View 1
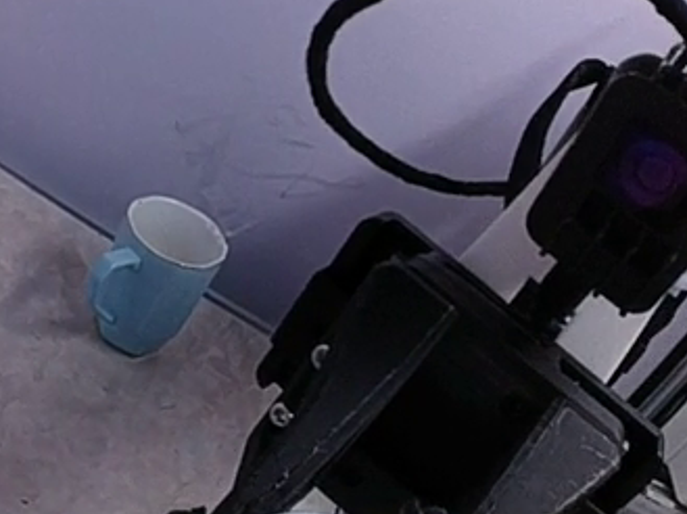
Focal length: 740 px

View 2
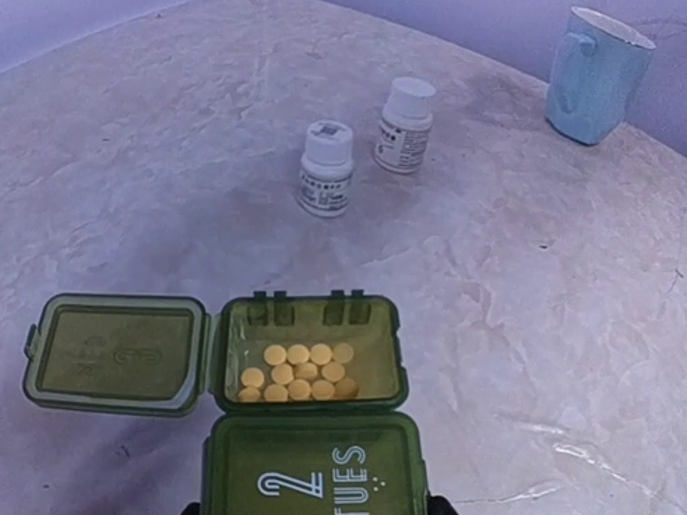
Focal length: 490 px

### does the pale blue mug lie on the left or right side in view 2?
right

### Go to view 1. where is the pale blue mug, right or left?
left

